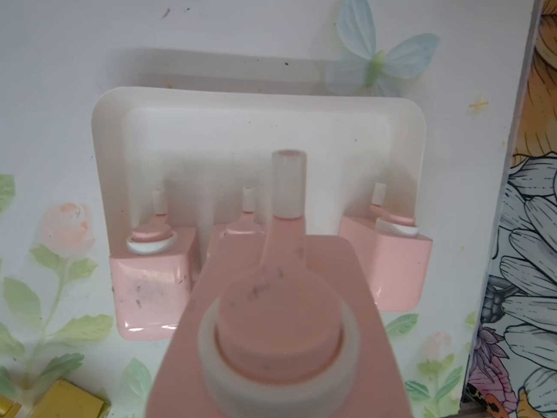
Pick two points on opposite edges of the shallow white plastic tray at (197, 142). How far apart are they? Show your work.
Real size ≈ 27.8 cm
Opposite edges: (97, 168), (419, 175)
Size in pixels = √((419 − 97)² + (175 − 168)²) = 322 px
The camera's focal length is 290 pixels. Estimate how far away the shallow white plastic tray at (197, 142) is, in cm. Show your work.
Depth = focal length × real size ÷ size in pixels = 290 × 27.8 ÷ 322 = 25.0 cm
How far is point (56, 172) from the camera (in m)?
0.248
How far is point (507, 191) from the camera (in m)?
0.403
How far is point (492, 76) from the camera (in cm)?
30.5
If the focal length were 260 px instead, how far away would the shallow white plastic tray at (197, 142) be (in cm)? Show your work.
Depth = focal length × real size ÷ size in pixels = 260 × 27.8 ÷ 322 = 22.4 cm
